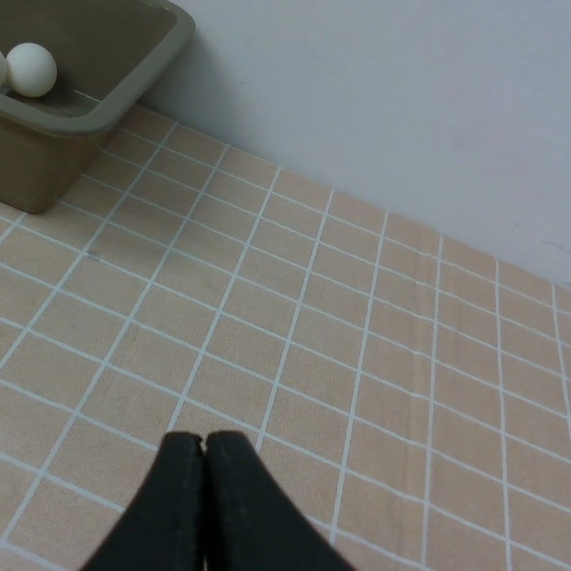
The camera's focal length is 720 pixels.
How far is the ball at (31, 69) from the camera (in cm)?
53.3
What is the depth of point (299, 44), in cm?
55.6
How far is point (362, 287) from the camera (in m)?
0.526
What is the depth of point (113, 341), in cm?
42.2
